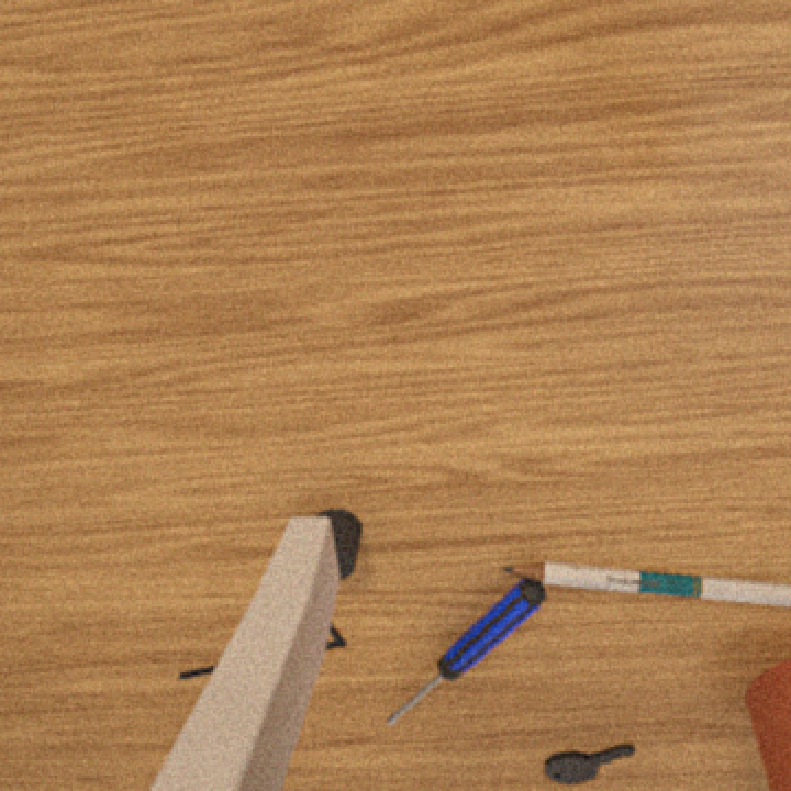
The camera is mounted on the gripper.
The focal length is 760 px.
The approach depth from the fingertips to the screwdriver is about 3.2 inches.
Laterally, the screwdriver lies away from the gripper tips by 1.1 inches left.
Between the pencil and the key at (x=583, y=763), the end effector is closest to the pencil.
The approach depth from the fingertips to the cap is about 3.1 inches.
